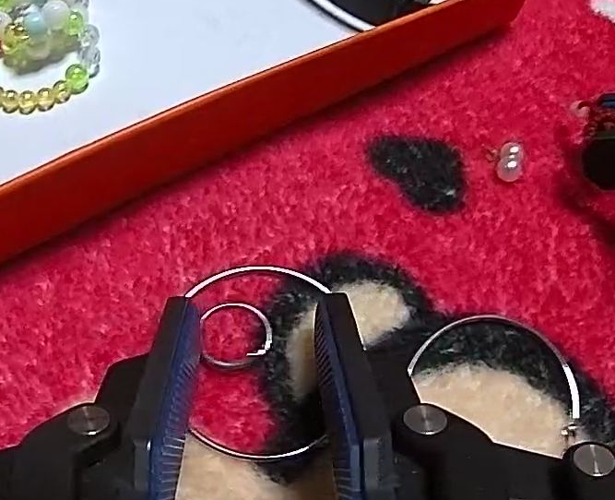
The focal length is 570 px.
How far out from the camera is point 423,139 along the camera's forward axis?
17.5cm

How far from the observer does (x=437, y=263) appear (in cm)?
15.2

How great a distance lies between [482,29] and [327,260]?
114 millimetres

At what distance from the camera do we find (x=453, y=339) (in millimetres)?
141

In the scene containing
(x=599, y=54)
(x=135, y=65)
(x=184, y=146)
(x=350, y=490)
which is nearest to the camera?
(x=350, y=490)

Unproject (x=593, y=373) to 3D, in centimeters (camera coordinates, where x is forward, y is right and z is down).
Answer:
(14.0, 7.9, 3.6)

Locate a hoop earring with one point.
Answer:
[258, 278]

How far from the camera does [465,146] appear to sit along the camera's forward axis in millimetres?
177

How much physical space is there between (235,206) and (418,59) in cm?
8.3

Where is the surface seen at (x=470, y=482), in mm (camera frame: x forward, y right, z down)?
(70, 22, 32)

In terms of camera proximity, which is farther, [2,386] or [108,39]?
[108,39]

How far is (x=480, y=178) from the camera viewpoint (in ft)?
0.56

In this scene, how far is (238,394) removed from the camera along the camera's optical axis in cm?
12.8

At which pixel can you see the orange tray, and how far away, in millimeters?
(111,168), 127 millimeters

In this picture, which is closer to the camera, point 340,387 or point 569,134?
point 340,387

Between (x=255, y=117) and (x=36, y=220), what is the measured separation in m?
0.06

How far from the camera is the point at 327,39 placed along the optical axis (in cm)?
18.6

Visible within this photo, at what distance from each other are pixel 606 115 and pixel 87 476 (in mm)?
180

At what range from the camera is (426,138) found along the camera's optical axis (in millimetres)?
176
